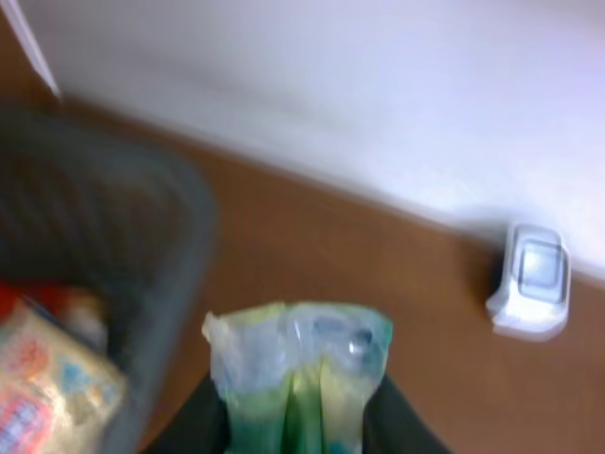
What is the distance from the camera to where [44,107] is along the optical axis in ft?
2.196

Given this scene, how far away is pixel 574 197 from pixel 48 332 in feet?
2.200

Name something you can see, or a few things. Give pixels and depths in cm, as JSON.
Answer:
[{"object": "basket", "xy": [86, 203], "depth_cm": 38.9}, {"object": "barcode scanner", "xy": [532, 280], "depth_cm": 57.9}]

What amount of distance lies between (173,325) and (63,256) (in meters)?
0.323

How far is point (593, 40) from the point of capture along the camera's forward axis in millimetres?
404

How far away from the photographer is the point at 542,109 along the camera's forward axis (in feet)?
1.566

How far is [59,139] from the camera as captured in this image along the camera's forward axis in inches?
12.70

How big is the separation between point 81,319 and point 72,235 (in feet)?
0.314

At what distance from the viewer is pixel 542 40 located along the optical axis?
418 mm

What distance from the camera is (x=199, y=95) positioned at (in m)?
0.616

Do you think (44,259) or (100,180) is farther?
(44,259)

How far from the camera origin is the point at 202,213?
1.002 ft

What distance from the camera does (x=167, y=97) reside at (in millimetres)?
640

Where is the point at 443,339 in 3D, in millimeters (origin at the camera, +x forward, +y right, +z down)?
(588, 203, 163)

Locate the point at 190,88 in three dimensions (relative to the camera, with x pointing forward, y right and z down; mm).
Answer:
(611, -167, -206)

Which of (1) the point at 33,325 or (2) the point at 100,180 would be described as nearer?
(2) the point at 100,180

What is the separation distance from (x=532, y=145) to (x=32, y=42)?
0.727m
